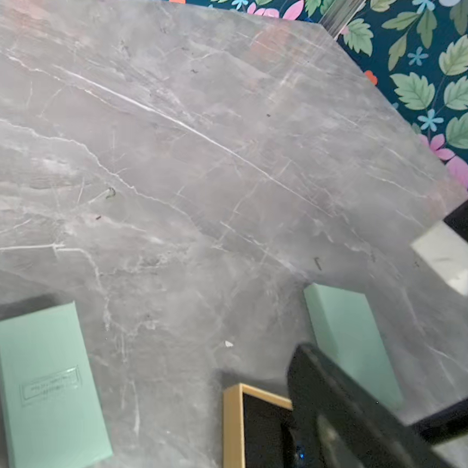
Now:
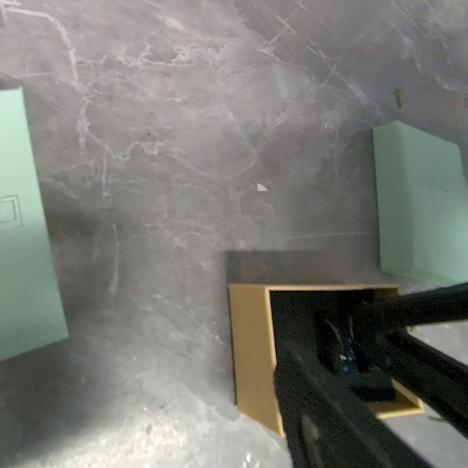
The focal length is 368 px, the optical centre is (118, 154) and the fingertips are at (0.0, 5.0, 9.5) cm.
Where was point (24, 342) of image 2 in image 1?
[89, 460]
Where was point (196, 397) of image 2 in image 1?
out of view
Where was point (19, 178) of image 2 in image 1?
[77, 355]
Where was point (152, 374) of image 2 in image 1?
out of view
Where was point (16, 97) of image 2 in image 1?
[72, 307]
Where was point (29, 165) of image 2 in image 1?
[82, 347]
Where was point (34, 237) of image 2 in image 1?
[89, 392]
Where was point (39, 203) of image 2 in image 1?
[89, 370]
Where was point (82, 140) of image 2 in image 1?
[107, 326]
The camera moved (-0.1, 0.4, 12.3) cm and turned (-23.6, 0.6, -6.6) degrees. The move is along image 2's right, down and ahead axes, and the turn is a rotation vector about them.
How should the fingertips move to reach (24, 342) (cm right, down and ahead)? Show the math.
Same point in image 1: (89, 460)
Lens distortion: small, but non-square pixels can throw off triangulation
Depth ≈ 11.0 cm
Right of the camera ≈ -2.8 cm
Down from the camera ≈ 5.2 cm
Offset = (right, down, depth) - fingertips = (-2.8, 5.2, 11.0) - (0.0, 5.0, 9.5) = (-2.8, 0.2, 1.5) cm
Between the fingers? maybe
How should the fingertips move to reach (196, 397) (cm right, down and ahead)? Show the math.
Same point in image 1: out of view, so can't triangulate
Depth ≈ 14.9 cm
Right of the camera ≈ 3.2 cm
Down from the camera ≈ 9.2 cm
Offset = (right, down, depth) - fingertips = (3.2, 9.2, 14.9) - (0.0, 5.0, 9.5) = (3.2, 4.2, 5.4) cm
Between the fingers? no
